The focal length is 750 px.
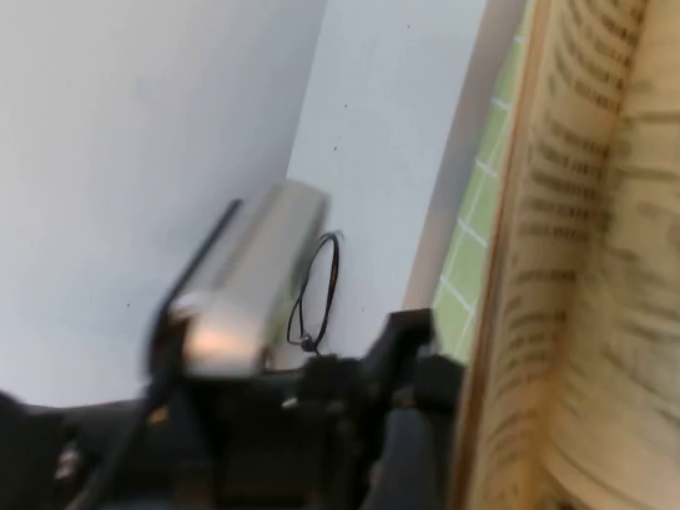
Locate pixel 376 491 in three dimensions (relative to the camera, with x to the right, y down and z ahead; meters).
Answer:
(0.004, 0.029, 0.092)

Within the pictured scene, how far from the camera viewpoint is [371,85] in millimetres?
751

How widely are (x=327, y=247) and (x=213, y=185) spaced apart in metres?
0.297

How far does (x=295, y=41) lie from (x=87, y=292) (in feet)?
1.457

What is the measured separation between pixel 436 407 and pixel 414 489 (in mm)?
154

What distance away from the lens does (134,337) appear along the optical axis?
109.1cm

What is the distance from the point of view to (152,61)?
95.4 cm

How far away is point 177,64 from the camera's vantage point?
96.2 cm

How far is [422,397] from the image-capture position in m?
0.243

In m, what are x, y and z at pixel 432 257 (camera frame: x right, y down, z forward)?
(0.069, 0.002, 0.563)

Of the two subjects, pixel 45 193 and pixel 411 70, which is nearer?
pixel 411 70

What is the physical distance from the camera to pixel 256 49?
976 millimetres

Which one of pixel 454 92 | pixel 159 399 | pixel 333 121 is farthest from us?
pixel 333 121

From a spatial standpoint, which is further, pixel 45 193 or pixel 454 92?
pixel 45 193

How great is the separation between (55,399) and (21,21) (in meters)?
0.525

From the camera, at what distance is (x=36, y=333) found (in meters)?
1.057

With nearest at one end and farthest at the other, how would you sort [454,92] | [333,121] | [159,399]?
1. [159,399]
2. [454,92]
3. [333,121]

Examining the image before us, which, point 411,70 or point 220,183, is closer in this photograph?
point 411,70

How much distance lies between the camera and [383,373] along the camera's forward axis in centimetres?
25.2

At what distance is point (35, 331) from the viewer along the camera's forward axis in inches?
41.55

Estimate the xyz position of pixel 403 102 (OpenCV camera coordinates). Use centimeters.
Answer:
(5.4, -13.0, 65.1)

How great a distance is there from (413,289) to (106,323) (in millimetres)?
639

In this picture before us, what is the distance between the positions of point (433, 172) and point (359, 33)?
324mm
